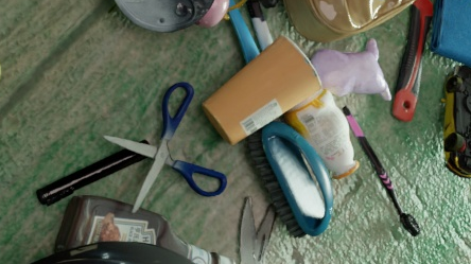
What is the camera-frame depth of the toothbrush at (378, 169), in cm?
121.3
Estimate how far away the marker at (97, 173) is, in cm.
103.0
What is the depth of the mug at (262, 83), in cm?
110.2
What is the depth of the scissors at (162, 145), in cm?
106.3
